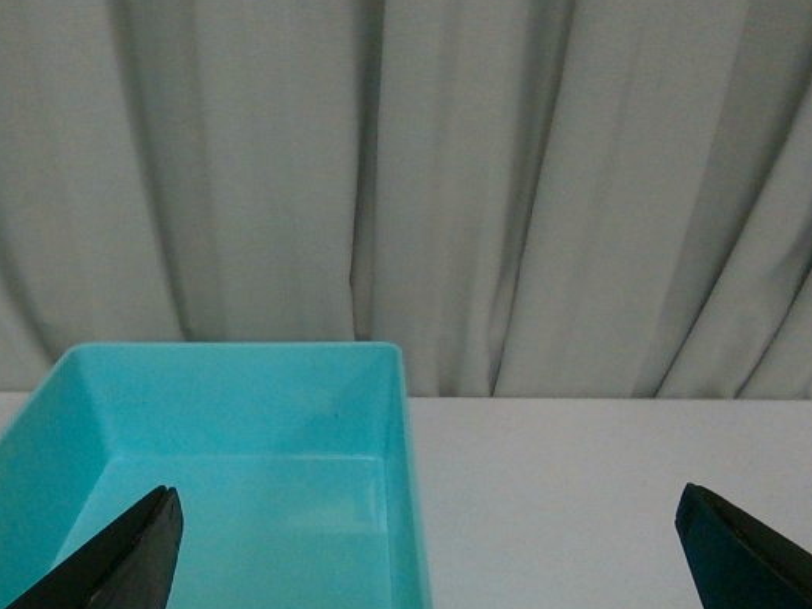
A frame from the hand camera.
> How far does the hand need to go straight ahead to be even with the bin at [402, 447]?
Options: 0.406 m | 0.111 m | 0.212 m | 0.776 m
0.212 m
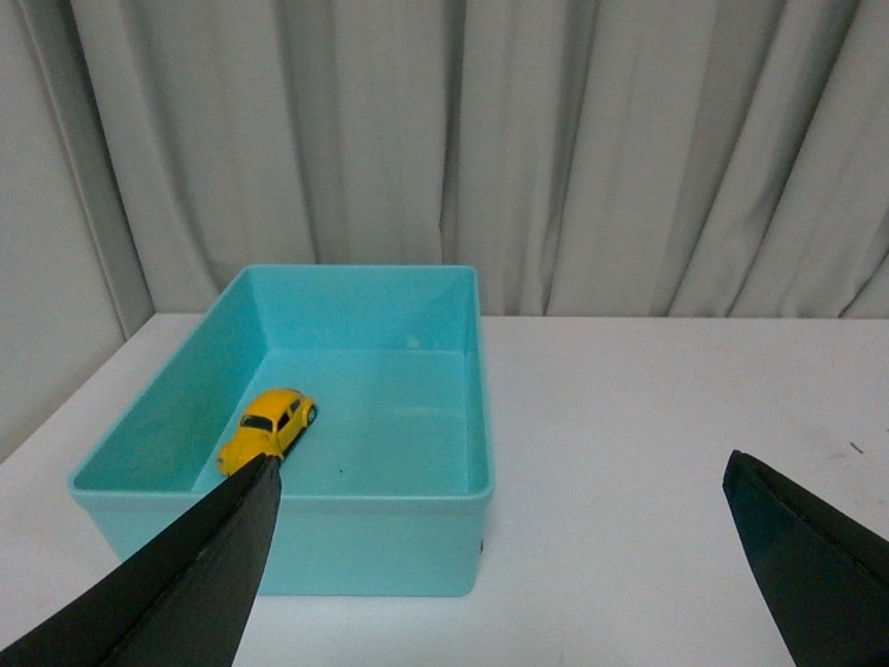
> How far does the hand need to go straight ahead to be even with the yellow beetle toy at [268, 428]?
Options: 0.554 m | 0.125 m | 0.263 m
0.263 m
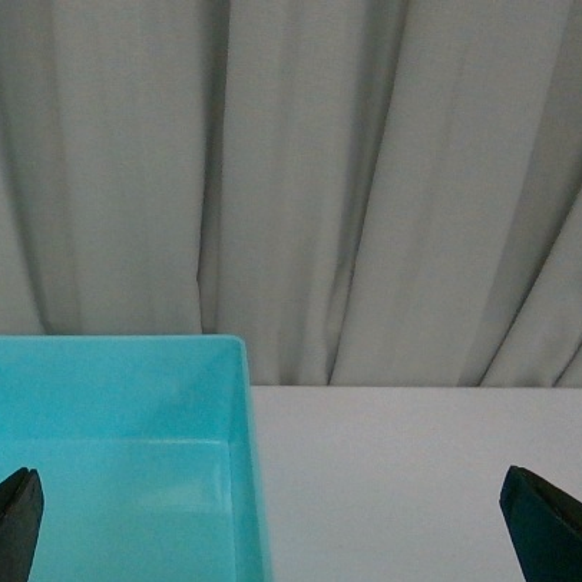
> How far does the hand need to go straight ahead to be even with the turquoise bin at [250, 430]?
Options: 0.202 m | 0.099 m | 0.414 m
0.202 m
